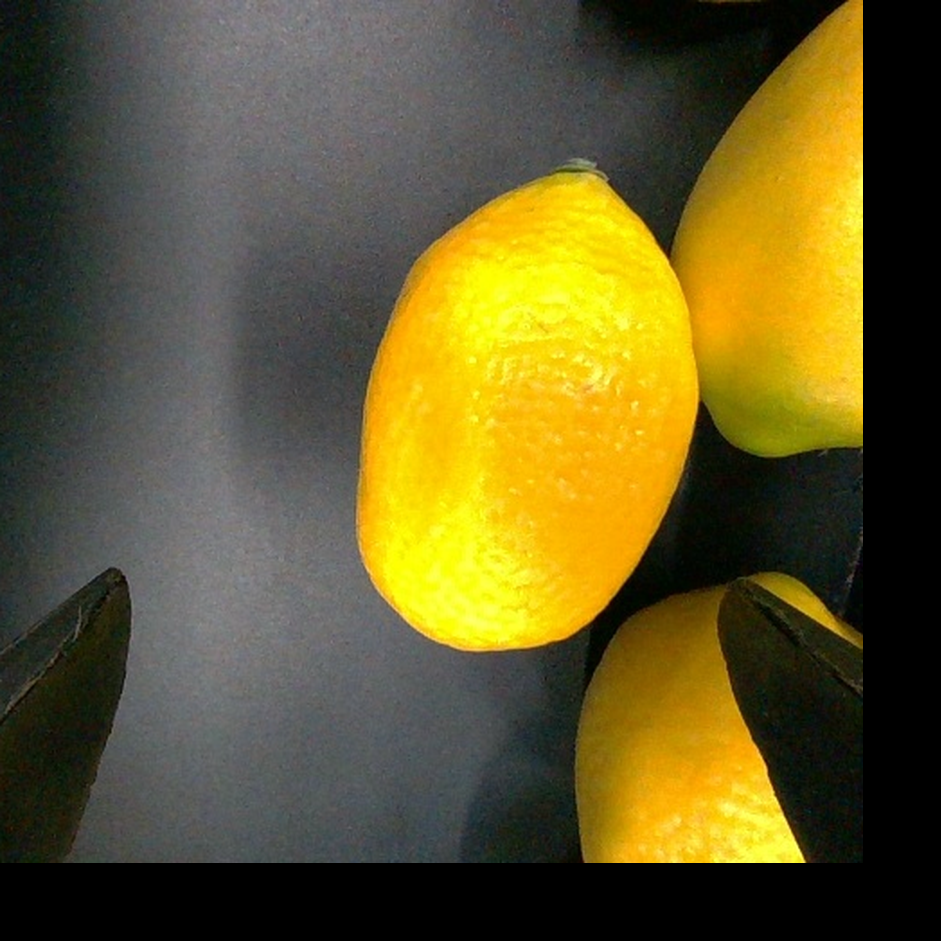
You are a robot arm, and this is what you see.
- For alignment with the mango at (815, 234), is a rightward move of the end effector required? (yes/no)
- yes
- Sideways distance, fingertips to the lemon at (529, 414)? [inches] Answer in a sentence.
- I need to move sideways to line up with the lemon at (529, 414), and the move is 0.6 inches right.
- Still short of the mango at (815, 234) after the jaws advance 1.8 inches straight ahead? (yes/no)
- no
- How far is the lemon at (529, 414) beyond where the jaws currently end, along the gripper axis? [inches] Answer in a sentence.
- Projected onto the approach axis, the distance from the fingertips to the lemon at (529, 414) comes to 0.5 inches.
